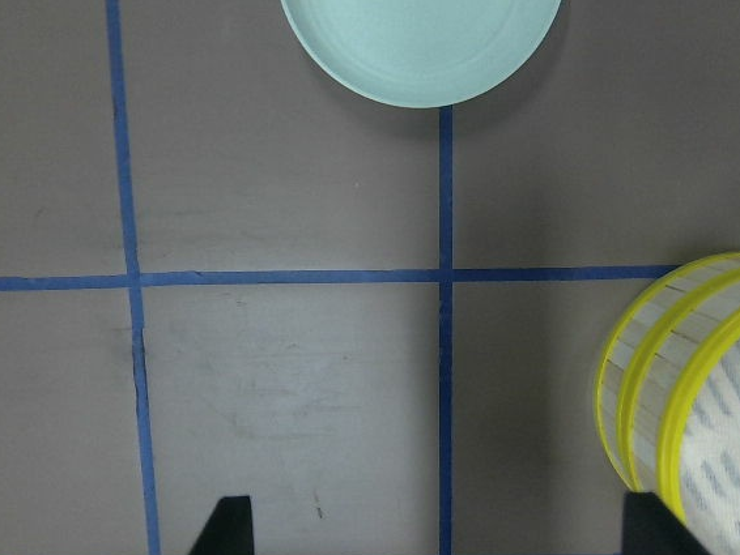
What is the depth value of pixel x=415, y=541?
around 493 millimeters
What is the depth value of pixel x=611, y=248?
around 457 millimeters
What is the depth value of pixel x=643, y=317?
around 429 millimeters
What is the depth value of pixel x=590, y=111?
around 445 millimeters
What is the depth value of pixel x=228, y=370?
around 482 millimeters
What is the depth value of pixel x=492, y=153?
around 452 millimeters
